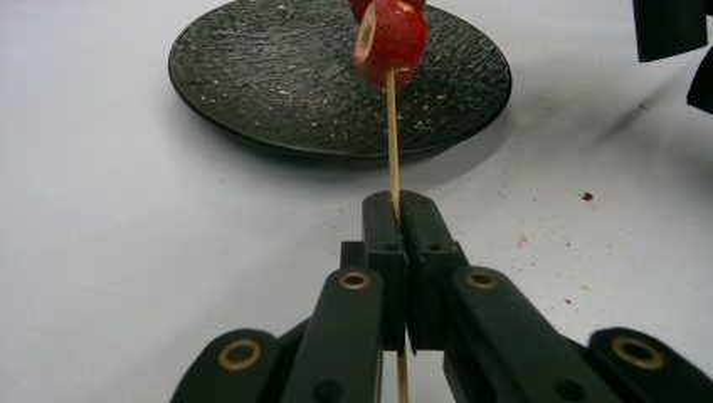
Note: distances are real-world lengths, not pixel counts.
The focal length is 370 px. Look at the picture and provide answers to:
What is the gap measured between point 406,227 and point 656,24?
0.526 feet

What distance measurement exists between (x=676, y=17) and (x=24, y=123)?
0.32m

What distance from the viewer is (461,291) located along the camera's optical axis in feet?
0.22

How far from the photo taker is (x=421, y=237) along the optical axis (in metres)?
0.08

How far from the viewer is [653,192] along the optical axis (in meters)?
0.20

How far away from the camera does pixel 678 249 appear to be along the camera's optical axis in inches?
6.75

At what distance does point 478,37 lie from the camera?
25.9 cm

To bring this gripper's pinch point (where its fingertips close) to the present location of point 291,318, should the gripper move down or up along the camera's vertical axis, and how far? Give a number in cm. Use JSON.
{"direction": "down", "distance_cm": 3.6}

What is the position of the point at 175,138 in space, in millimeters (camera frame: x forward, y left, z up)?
(198, 99, 35)

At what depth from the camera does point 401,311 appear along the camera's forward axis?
0.262 feet

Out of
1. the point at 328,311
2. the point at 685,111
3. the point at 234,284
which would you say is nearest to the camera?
the point at 328,311

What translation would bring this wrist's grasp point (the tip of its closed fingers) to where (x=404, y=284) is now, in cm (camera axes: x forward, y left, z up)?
(-3.3, -0.1, -1.1)

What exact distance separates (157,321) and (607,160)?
24.4 centimetres

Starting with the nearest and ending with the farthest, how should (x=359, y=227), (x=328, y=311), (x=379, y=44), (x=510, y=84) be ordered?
(x=328, y=311) < (x=379, y=44) < (x=359, y=227) < (x=510, y=84)

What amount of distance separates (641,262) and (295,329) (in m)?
0.17

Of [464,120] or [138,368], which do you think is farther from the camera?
[464,120]

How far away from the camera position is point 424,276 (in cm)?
7.6

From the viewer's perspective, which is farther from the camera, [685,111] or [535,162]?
[685,111]

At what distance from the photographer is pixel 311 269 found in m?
0.15

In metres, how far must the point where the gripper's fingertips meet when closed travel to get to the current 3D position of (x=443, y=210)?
0.07

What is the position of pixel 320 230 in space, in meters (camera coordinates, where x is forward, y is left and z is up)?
(0.164, 0.016, -0.013)

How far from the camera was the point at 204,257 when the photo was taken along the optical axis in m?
0.15

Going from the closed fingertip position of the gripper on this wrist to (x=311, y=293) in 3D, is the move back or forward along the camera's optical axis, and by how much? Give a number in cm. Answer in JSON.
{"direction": "forward", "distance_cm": 3.0}

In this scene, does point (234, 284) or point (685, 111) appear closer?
point (234, 284)

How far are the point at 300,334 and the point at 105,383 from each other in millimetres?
92

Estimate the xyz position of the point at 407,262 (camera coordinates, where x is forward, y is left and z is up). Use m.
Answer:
(0.083, -0.012, -0.014)

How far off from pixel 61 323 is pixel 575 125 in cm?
28.5
